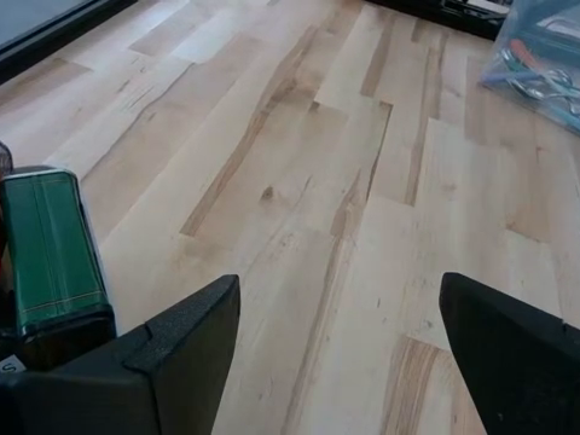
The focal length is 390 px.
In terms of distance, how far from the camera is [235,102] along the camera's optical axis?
1.380ft

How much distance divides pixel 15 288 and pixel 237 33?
1.518ft

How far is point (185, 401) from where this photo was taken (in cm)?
7.2

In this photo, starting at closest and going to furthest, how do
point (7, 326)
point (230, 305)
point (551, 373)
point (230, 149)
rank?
point (551, 373)
point (230, 305)
point (7, 326)
point (230, 149)

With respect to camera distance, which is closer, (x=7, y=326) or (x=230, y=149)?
(x=7, y=326)

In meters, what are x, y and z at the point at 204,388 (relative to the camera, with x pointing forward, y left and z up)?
(0.080, 0.017, -0.035)

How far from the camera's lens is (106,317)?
14.7 cm

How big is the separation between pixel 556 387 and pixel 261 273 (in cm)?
23.4

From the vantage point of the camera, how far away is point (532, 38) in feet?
1.62

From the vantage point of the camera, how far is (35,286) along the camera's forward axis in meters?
0.14

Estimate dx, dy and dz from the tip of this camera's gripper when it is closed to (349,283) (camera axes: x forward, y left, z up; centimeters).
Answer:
(18.2, -3.0, -2.9)

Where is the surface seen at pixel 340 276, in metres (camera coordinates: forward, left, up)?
(0.295, -0.038, -0.044)

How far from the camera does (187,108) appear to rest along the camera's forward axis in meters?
0.40

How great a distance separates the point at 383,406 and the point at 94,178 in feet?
0.89

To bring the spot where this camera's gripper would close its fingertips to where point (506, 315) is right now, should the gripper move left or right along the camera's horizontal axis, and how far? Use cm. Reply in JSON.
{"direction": "right", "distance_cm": 2.8}

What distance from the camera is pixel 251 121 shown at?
403mm

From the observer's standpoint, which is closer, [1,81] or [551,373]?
[551,373]

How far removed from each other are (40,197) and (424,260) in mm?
264

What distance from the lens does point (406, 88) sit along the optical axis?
49.4cm

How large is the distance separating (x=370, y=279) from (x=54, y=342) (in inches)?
8.39

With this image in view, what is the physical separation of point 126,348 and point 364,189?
313 mm

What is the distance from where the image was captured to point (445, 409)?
24.2 centimetres

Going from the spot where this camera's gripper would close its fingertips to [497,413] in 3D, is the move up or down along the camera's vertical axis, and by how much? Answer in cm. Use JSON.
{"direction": "down", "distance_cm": 2.1}

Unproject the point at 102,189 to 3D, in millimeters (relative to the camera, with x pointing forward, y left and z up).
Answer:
(311, 146, 22)

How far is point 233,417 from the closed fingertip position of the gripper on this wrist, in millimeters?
156

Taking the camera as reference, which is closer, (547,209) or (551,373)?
(551,373)

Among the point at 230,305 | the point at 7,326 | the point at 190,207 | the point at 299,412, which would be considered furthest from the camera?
the point at 190,207
